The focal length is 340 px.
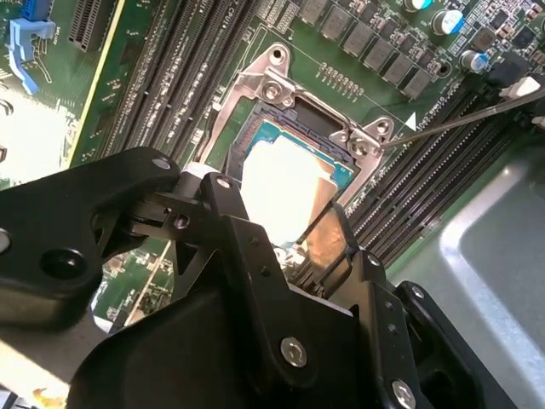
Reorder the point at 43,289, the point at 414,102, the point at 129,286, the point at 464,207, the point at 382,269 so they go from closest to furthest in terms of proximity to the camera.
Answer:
the point at 43,289
the point at 382,269
the point at 414,102
the point at 464,207
the point at 129,286

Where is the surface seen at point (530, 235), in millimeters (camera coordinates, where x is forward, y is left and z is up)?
(140, -109, -13)

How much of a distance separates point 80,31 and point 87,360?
121mm

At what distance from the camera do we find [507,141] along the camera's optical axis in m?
0.151

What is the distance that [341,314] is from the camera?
0.090 meters

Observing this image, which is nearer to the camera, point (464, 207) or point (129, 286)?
point (464, 207)

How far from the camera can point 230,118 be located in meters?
0.147

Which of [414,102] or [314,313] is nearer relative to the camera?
[314,313]

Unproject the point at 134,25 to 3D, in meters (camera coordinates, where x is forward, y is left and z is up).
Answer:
(0.115, 0.047, 0.061)

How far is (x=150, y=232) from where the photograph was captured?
0.097m

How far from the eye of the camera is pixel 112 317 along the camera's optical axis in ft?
0.689

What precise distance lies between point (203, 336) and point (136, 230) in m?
0.043

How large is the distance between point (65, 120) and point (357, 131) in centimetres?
13.0

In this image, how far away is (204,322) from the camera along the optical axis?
6.8 cm

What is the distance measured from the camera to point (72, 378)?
52 millimetres

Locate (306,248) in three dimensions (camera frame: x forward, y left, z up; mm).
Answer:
(181, -18, -24)

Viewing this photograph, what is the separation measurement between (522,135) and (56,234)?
179 mm

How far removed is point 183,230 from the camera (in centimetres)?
10.3

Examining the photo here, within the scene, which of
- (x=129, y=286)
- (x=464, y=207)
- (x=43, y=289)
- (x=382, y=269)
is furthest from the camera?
(x=129, y=286)

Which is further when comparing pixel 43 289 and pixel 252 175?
pixel 252 175

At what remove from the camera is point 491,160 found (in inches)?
6.16

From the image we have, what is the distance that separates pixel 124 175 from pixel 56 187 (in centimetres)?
1.8

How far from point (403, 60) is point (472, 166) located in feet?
0.209
